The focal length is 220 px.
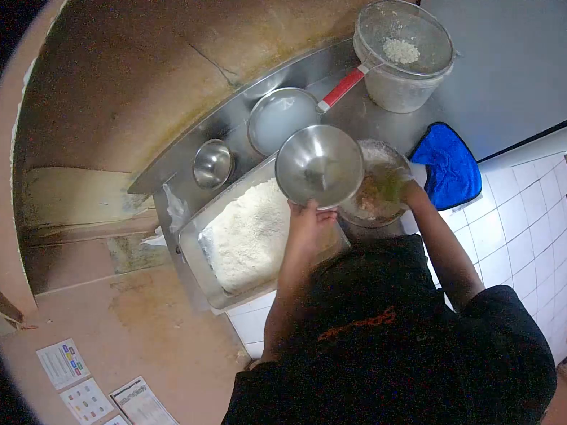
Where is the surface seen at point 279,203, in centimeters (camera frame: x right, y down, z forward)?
(-1.4, -2.8, 69.6)

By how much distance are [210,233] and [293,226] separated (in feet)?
1.556

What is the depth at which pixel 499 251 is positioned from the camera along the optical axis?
104.0 centimetres

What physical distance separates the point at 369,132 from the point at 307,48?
0.317 metres

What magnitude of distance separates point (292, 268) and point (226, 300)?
1.427 feet

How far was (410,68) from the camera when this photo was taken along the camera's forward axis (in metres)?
0.385

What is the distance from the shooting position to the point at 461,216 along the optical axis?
1.157m

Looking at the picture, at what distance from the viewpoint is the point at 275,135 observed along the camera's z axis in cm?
62.3

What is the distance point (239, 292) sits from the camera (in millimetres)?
757

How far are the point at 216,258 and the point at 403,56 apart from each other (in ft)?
2.879

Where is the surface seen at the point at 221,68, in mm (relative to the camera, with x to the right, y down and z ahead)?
(-174, -372, 477)

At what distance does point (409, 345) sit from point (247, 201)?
0.614 m

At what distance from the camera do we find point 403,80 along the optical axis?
36.2 centimetres

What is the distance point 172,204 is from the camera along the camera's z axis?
835mm

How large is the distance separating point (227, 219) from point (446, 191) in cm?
71.1

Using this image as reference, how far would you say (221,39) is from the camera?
0.384 metres

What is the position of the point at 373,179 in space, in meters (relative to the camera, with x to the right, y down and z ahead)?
(0.232, -0.088, 0.542)

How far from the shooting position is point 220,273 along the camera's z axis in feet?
2.588
